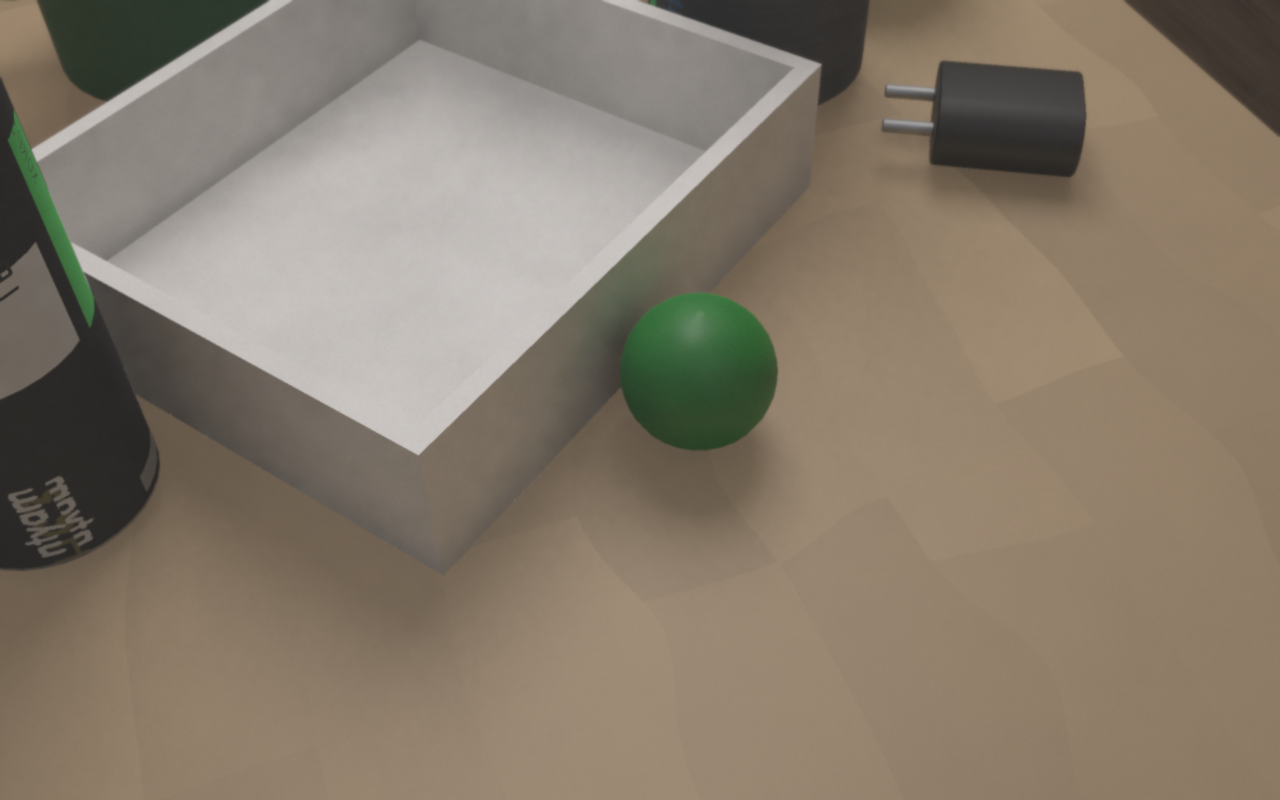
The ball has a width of 4 cm.
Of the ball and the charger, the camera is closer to the ball.
